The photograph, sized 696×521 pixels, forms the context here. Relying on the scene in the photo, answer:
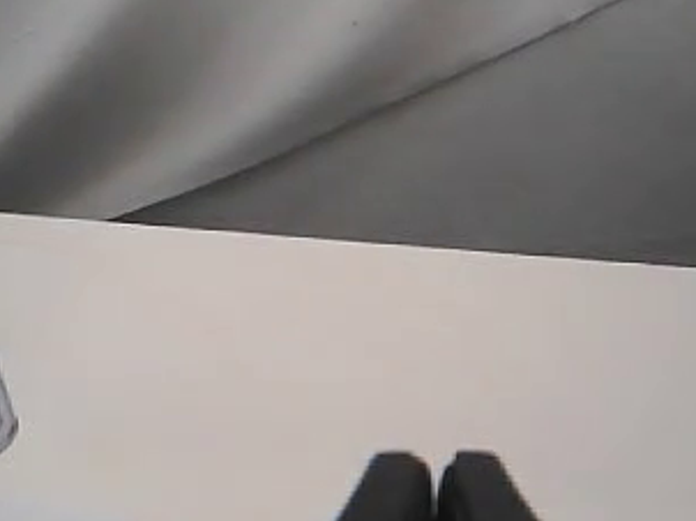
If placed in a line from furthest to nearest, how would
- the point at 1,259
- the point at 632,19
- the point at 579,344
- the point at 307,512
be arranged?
the point at 632,19 > the point at 1,259 > the point at 579,344 > the point at 307,512

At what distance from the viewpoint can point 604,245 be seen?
0.992 meters

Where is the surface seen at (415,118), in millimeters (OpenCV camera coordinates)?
(60, -125, 1001)

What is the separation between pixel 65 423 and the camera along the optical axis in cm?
61.3

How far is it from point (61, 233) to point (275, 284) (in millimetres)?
193

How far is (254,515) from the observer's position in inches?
20.71

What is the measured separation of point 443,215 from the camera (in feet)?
3.416

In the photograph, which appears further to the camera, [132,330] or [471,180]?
[471,180]

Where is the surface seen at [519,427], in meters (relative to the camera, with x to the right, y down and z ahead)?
(0.085, 0.083, 0.555)

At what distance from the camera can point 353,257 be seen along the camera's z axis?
739 millimetres

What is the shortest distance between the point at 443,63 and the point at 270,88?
168 mm

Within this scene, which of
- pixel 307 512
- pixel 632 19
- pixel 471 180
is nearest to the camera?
pixel 307 512

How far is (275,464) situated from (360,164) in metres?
0.528

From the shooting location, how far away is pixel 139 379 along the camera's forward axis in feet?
2.111

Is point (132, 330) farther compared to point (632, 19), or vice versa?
point (632, 19)

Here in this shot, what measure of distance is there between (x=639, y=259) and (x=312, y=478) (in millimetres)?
529

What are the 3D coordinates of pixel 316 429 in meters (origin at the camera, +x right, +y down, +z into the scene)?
(-0.016, 0.086, 0.578)

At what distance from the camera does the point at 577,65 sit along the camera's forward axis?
916 millimetres

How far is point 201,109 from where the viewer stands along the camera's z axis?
1.083 m

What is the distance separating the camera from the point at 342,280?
71.6 cm

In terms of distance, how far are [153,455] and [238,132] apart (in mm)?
540

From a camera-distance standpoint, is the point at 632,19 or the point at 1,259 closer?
the point at 1,259

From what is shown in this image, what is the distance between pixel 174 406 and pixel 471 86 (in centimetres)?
46.2
